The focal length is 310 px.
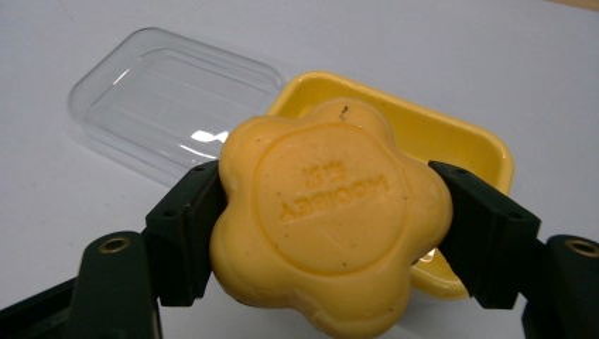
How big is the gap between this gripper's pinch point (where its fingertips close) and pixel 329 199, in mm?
48

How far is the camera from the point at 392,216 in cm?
6.3

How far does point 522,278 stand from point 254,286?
59mm

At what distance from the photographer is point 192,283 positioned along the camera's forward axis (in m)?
0.07

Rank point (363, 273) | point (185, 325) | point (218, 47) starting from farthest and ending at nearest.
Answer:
1. point (218, 47)
2. point (185, 325)
3. point (363, 273)

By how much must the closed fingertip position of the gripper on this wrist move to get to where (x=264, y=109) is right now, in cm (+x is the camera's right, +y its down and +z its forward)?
(-3.3, -4.9, 10.5)

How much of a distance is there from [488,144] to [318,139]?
0.442 ft

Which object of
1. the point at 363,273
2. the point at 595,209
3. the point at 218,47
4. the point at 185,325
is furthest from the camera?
the point at 218,47

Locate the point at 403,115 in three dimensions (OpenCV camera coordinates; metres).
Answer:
(0.060, -0.031, 0.175)

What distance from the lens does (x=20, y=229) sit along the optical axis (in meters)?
0.18

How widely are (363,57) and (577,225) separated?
0.18 meters

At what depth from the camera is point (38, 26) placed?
26.6 centimetres

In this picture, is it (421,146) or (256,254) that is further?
(421,146)

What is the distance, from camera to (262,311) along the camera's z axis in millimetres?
157

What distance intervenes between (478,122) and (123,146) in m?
0.24

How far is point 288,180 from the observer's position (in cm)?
6.5

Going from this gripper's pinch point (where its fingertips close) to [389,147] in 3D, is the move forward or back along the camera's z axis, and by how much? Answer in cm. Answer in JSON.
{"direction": "back", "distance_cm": 4.1}

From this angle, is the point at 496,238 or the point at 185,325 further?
the point at 185,325

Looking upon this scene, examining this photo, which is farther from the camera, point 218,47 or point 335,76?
point 218,47

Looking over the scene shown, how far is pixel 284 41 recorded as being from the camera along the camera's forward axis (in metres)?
0.25

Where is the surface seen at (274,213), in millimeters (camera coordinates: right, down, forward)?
(-5, 9, 64)

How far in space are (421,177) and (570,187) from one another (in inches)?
7.27

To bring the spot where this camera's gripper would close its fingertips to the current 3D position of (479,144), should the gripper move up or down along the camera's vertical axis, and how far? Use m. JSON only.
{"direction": "up", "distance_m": 0.020}

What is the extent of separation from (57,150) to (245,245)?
209 mm

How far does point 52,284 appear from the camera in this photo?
164mm

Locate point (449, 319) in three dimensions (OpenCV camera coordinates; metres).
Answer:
(0.076, 0.076, 0.154)

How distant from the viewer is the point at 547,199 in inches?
7.27
